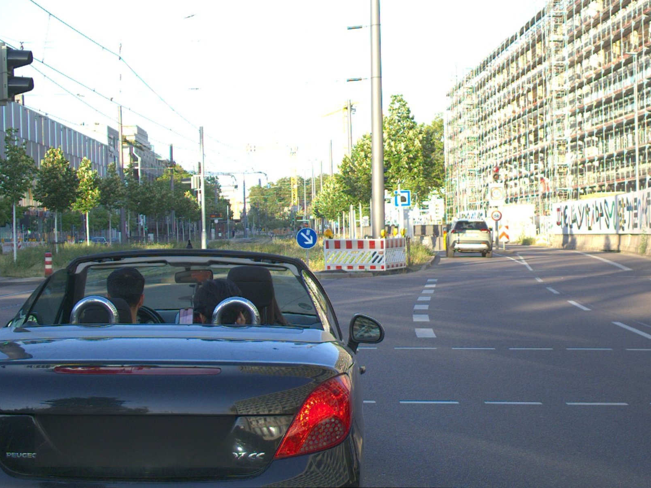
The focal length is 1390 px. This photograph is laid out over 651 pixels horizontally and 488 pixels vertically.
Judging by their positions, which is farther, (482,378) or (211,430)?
(482,378)

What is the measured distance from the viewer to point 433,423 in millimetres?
10620

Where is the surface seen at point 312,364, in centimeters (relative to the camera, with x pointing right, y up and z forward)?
(-5, -45, 521)

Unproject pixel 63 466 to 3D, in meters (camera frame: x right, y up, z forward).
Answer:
(-0.91, -0.77, 4.87)

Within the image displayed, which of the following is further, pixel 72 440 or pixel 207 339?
pixel 207 339

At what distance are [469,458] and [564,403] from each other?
3.08 m

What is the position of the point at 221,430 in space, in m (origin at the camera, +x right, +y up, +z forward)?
(-0.37, -0.65, 4.92)

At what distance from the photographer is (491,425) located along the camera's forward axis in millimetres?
10538

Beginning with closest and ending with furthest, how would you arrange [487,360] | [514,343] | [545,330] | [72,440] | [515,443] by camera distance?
[72,440]
[515,443]
[487,360]
[514,343]
[545,330]

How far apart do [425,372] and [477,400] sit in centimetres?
220

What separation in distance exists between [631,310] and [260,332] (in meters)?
19.8

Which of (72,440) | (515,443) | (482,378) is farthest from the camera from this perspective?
(482,378)

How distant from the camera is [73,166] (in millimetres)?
67270

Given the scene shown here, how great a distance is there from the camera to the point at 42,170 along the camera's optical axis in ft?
189

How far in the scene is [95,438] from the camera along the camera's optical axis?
193 inches

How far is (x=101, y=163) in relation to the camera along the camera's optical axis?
77.6 meters

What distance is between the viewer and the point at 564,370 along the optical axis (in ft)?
47.8

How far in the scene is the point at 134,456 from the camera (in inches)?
195

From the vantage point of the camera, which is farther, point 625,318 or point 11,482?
point 625,318

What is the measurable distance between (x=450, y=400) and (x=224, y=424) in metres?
7.37

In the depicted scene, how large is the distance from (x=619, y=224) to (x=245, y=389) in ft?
237

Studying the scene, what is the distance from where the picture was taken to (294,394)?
16.3 feet

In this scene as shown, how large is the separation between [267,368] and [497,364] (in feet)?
33.6
